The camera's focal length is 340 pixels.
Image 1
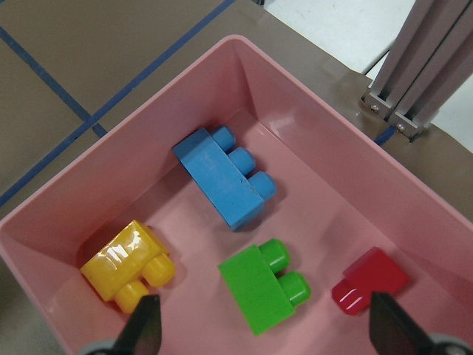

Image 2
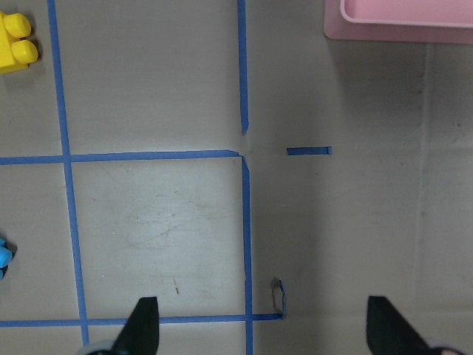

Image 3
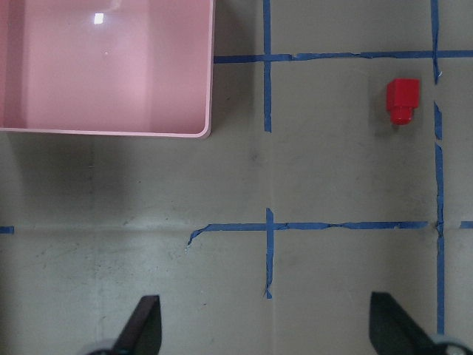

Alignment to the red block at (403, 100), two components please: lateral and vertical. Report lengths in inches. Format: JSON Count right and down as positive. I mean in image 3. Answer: {"right_in": 8.0, "down_in": -5.0}
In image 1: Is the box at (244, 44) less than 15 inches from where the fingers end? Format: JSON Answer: {"answer": true}
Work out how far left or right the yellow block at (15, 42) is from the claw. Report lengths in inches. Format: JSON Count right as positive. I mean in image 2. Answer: {"right_in": -11.3}
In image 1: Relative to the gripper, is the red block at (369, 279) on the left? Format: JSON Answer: {"answer": false}
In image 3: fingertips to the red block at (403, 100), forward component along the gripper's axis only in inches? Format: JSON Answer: {"answer_in": 12.1}
